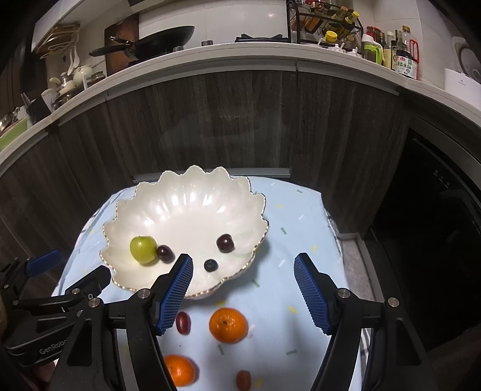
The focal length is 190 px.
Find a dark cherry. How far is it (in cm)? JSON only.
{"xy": [224, 242], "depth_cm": 28.4}
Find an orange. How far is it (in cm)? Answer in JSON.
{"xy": [228, 325], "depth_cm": 18.2}
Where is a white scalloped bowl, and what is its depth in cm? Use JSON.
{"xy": [186, 210], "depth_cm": 36.9}
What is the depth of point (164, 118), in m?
0.468
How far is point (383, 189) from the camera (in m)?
0.560
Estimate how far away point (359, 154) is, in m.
0.511
